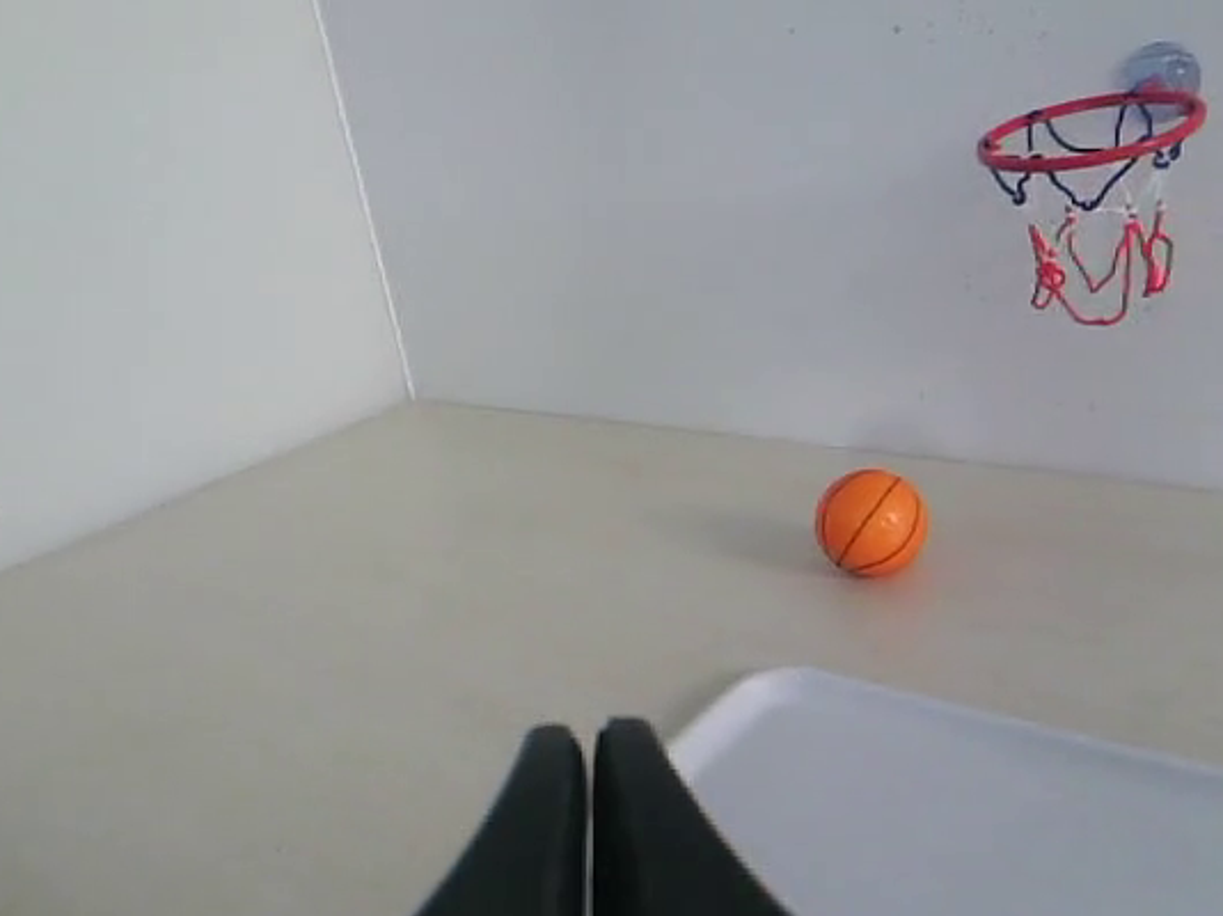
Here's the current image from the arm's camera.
If this photo were rotated 90 degrees counterclockwise, would the white rectangular tray at pixel (818, 699) end up nearer the top or bottom? top
If this photo were printed on thin paper and viewed from the front, which side would the orange ball be on, right or left? right
